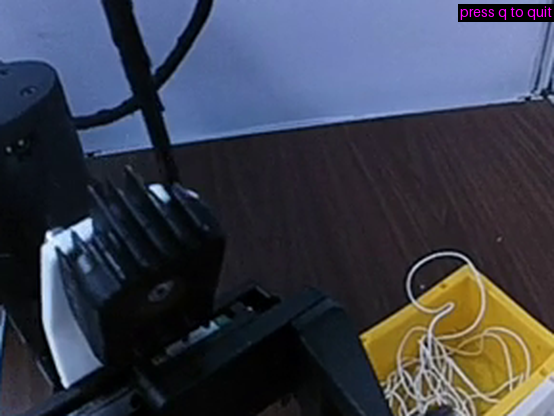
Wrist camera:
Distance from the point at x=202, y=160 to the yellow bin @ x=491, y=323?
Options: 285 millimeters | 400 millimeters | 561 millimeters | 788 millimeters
400 millimeters
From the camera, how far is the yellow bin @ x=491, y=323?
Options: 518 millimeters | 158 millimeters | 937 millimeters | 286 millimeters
518 millimeters
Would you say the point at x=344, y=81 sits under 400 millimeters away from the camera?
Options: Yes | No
No
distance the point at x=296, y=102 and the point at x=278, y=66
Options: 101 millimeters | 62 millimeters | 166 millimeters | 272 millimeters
62 millimeters
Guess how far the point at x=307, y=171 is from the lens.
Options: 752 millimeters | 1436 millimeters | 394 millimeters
752 millimeters
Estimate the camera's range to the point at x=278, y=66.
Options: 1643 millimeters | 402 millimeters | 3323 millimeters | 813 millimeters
813 millimeters
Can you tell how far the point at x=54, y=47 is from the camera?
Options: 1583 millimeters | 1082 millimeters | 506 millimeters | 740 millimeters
740 millimeters
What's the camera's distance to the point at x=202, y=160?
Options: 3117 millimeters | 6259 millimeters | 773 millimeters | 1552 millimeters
773 millimeters
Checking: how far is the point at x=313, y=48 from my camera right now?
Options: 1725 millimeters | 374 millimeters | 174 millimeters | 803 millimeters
803 millimeters
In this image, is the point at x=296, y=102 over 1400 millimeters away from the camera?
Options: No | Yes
No
